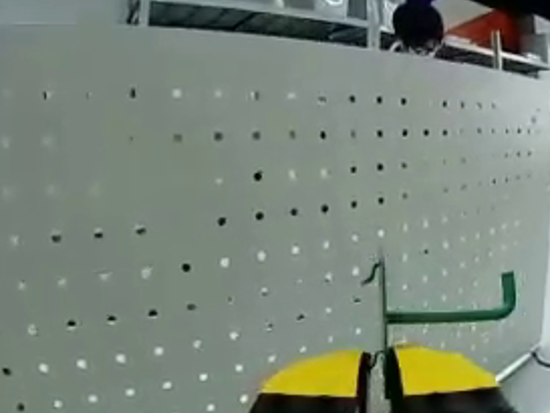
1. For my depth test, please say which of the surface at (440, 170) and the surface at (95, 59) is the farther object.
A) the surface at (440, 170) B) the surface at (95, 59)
A
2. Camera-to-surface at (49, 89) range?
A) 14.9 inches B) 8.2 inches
B
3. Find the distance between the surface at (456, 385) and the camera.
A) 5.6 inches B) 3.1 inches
B
